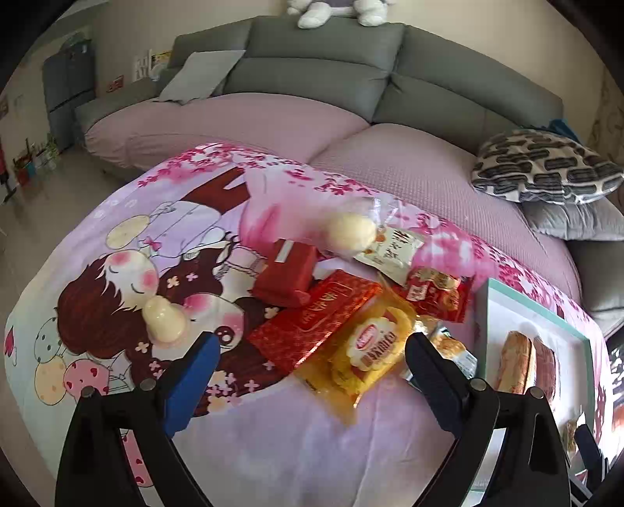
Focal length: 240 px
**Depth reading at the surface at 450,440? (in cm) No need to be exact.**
14 cm

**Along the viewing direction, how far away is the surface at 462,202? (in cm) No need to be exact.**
38 cm

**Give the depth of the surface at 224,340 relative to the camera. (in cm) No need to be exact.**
19 cm

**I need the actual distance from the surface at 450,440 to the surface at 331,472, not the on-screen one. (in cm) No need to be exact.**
11 cm

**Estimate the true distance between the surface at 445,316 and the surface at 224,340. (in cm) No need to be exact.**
19 cm

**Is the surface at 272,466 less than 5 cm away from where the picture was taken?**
no

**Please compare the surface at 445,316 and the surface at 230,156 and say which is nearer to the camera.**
the surface at 445,316

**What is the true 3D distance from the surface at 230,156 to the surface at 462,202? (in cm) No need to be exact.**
44 cm

